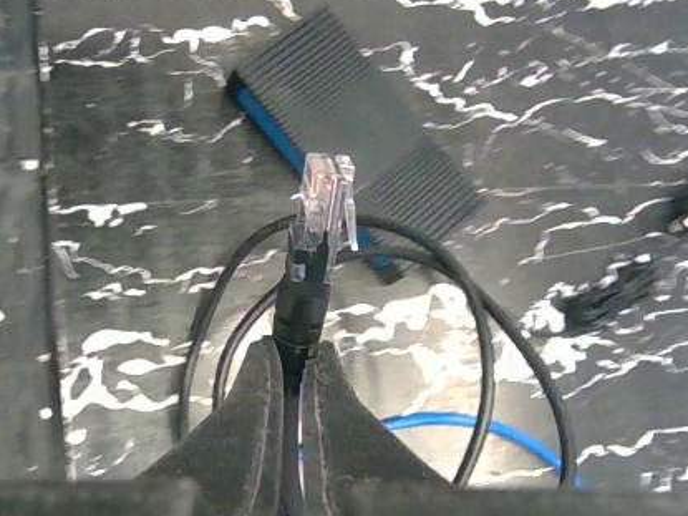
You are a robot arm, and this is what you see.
checking depth order, the spot at <673, 267> or the spot at <285, 326> nearer the camera?
Answer: spot at <285, 326>
Please report the distance between the lens and the spot at <29, 408>. Give it in centimetres.
Answer: 33.3
how far away is the spot at <468, 460> from the camera in this shot
Give it in centimetres.
Answer: 37.9
Camera distance of the spot at <111, 332> (centimetres)?
Answer: 34.9
the depth at the spot at <148, 307> (centimetres)?
Answer: 35.6
Is the separation between the spot at <128, 27> and the camera under 22 cm?
Answer: no
